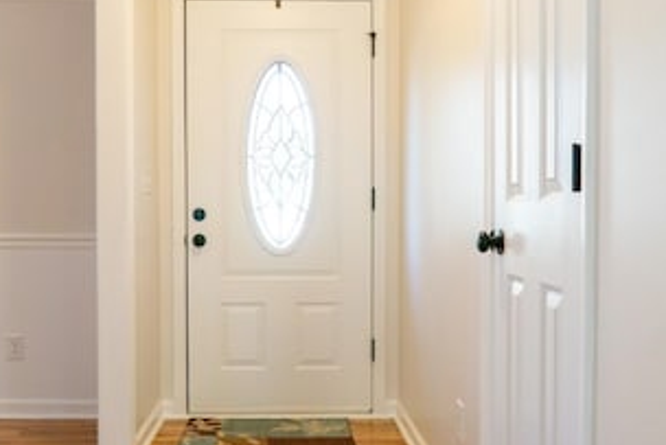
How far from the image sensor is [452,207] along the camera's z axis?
266 cm

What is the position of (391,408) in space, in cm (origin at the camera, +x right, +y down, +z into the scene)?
(30, 98, 395)

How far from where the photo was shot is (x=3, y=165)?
373 cm

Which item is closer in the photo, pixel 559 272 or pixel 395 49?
pixel 559 272

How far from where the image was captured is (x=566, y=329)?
1.63 meters

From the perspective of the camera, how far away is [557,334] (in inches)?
66.7

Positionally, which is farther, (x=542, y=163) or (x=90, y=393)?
(x=90, y=393)

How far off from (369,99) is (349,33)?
14.1 inches

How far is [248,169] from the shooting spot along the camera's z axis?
384 cm

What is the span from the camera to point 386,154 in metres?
3.89

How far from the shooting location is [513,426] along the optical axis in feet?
6.53

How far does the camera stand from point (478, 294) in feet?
7.47

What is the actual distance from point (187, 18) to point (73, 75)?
657 mm

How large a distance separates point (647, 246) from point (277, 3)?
9.58 ft

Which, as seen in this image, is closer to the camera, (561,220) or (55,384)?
(561,220)

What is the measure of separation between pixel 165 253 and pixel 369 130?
4.07 feet

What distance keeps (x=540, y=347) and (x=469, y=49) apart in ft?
3.45

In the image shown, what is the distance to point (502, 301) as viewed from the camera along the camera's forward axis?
2.11 meters

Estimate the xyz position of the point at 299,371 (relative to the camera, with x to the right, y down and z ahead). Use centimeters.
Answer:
(-18, 78, 392)

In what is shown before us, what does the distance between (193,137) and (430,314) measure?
5.18ft

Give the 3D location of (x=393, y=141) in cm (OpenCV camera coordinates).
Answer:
(31, -43, 388)
